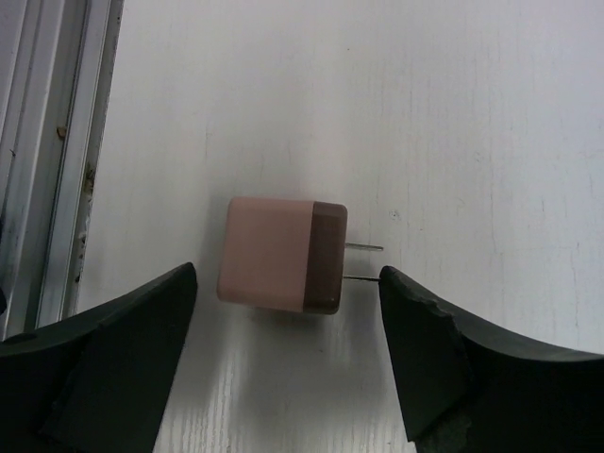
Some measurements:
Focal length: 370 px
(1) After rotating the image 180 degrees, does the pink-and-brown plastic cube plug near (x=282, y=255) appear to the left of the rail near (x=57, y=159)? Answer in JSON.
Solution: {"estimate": "yes"}
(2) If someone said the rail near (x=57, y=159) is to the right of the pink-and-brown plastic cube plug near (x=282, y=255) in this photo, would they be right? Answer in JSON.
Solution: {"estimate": "no"}
